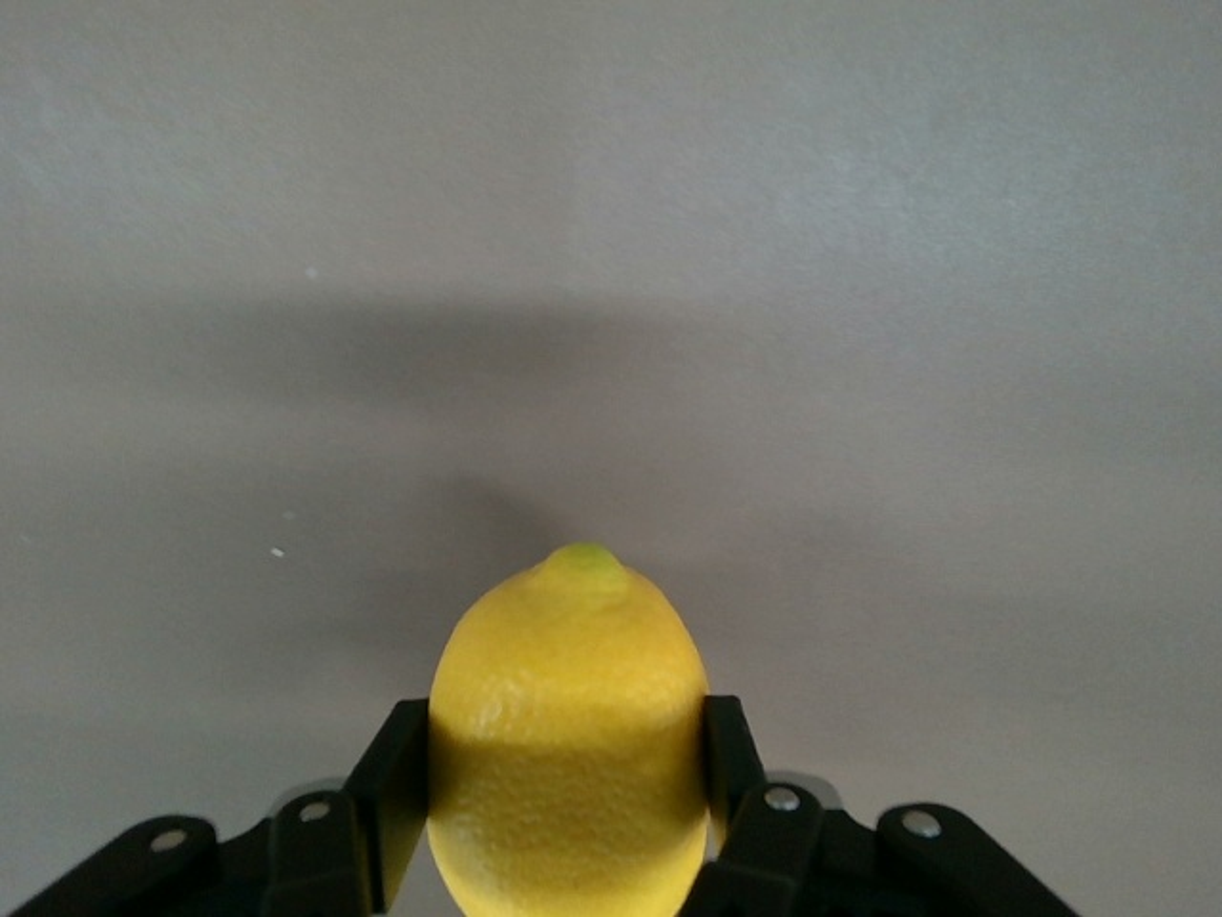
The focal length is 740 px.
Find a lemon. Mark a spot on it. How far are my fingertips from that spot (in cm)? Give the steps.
Where the fingertips would meet: at (567, 730), depth ≈ 16.4 cm
Lemon: at (569, 686), depth ≈ 13.2 cm
Ahead = object depth - fingertip depth = 13.2 - 16.4 = -3.2 cm
Right of the fingertips ≈ 0.3 cm
Down from the fingertips ≈ -1.9 cm
Straight-line distance = √(ahead² + right² + down²) = √((-3.2)² + 0.3² + (-1.9)²) = 3.7 cm
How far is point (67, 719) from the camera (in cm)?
28.6
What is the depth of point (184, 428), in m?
0.25
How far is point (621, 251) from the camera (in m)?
0.23
